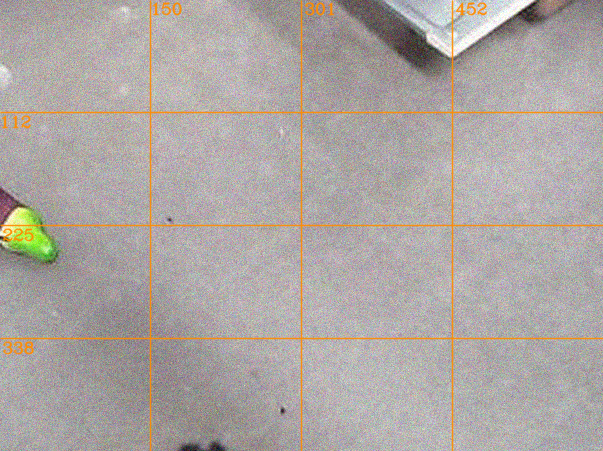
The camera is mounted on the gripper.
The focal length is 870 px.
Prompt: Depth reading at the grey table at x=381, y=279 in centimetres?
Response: approx. 46.8 cm

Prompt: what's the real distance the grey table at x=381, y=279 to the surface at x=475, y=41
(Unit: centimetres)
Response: approx. 13.7 cm

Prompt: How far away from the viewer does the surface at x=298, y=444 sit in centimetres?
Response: approx. 42.5 cm

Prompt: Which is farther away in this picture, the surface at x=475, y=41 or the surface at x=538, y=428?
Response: the surface at x=475, y=41

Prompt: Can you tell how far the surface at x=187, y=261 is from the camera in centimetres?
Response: approx. 48.4 cm

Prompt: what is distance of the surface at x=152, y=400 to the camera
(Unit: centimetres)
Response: approx. 44.3 cm

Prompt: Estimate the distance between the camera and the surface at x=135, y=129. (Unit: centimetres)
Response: approx. 53.6 cm

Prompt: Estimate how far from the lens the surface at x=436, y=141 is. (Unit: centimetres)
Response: approx. 50.9 cm

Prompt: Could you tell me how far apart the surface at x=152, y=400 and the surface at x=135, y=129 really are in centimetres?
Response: approx. 17.9 cm

